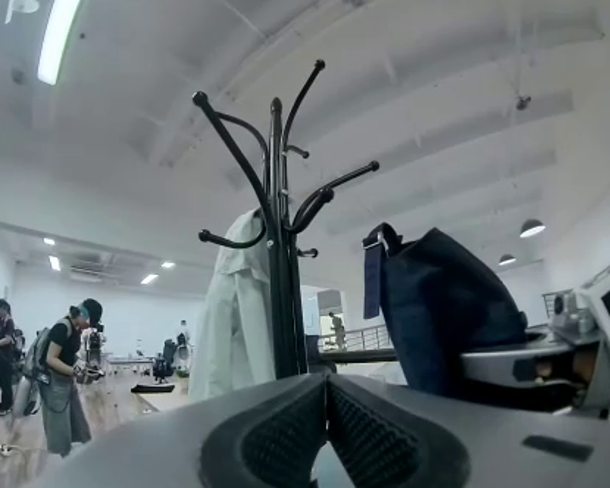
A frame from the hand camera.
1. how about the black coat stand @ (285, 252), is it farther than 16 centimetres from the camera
Yes.
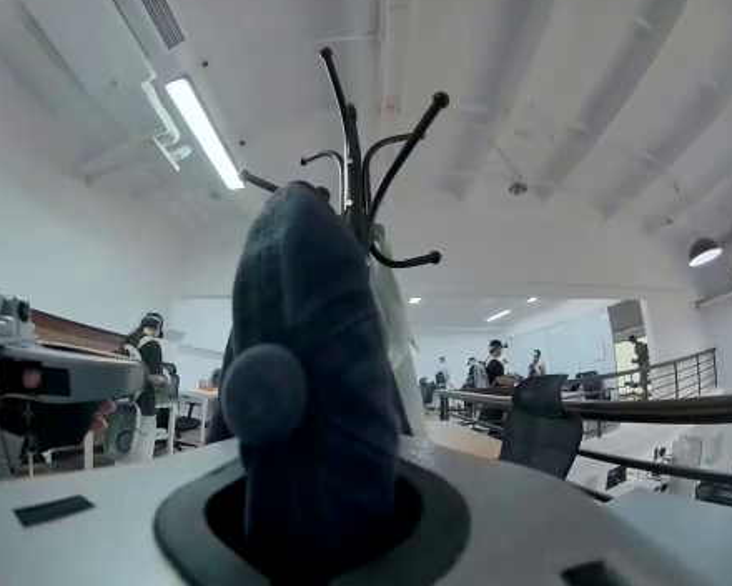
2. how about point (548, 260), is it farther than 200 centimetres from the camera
Yes.
